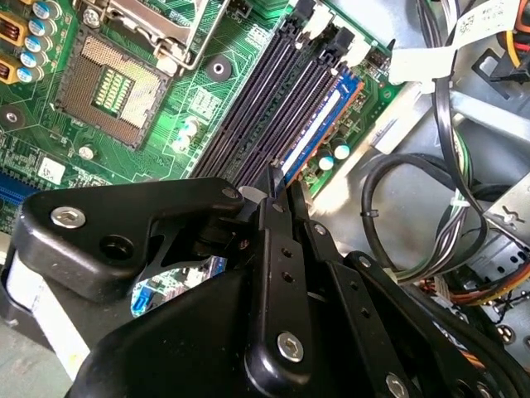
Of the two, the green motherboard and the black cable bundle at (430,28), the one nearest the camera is the black cable bundle.
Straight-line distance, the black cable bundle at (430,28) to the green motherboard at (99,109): 0.154 m.
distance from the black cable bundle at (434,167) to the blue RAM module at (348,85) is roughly 0.078 m
